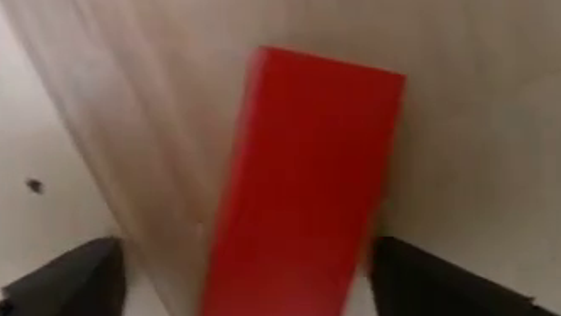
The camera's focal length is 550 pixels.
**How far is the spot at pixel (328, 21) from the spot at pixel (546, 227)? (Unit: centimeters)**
Roughly 5.9 centimetres

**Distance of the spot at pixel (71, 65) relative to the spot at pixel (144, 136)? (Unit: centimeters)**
Roughly 1.8 centimetres

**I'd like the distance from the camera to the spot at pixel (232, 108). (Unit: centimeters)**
Roughly 10.1 centimetres

